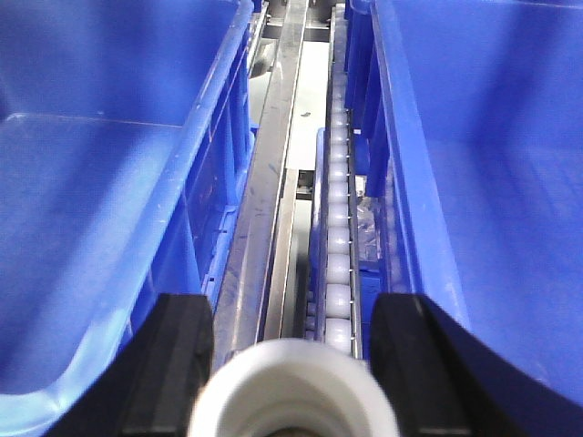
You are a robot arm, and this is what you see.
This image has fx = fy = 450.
Which one is deeper in the image, point (404, 258) or point (161, 366)?
[A] point (404, 258)
[B] point (161, 366)
Answer:
A
ok so point (459, 314) and point (163, 337), which one is further away from the camera in this shot
[A] point (163, 337)
[B] point (459, 314)
Answer:
B
From this vantage point, how far off is point (557, 401)?
[A] 0.07 m
[B] 0.14 m
Answer:
A
